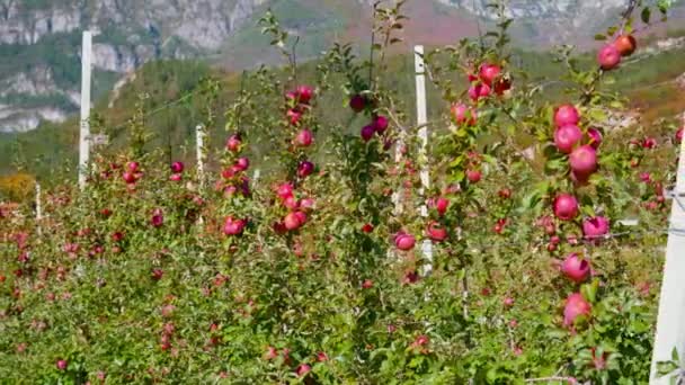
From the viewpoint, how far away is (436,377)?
304 centimetres

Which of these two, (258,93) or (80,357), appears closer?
(258,93)

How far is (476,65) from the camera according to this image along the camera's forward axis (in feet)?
10.7

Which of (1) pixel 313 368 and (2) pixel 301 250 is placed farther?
(2) pixel 301 250

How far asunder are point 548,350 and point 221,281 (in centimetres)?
254

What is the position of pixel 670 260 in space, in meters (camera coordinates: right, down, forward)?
(0.80, 0.17, 2.24)

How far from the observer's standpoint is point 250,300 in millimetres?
4535

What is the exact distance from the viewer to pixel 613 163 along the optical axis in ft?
8.24

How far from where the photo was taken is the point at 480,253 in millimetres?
3656

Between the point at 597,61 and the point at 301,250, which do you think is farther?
the point at 301,250

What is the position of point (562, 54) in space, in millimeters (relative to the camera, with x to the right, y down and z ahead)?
(672, -421, 2795)

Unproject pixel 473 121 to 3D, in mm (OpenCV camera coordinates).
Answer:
(450, -246, 3143)

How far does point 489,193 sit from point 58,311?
3.84m

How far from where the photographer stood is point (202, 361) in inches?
205

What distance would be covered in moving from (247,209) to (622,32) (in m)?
2.33

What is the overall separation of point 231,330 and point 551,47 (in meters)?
2.54

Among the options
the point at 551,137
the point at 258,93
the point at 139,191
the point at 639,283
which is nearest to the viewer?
the point at 551,137

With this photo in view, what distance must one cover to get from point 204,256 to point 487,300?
228cm

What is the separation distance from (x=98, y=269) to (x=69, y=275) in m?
1.06

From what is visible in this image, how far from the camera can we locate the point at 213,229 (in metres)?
7.45

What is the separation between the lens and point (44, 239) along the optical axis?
10.6 m

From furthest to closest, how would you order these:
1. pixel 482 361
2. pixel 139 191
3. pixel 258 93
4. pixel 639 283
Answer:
pixel 139 191, pixel 639 283, pixel 258 93, pixel 482 361

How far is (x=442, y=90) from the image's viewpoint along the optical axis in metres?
3.62
